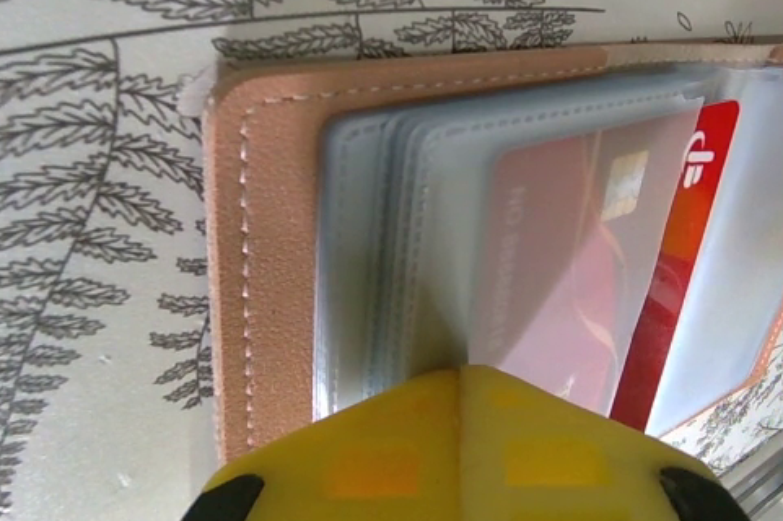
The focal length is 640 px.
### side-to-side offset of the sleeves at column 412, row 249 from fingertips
I'd say 0.006 m left.

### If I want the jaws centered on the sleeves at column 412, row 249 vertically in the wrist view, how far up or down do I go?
Nudge it 0.029 m up.

